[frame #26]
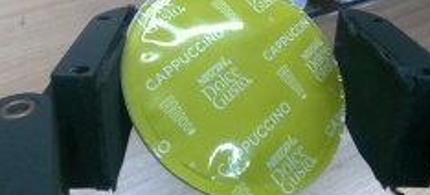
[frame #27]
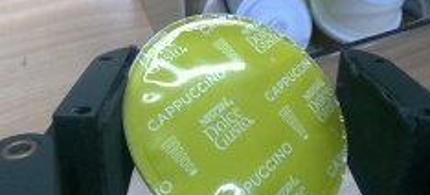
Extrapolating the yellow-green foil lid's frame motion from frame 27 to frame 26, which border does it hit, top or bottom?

Top

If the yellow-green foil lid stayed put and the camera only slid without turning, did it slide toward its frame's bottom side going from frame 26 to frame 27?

No

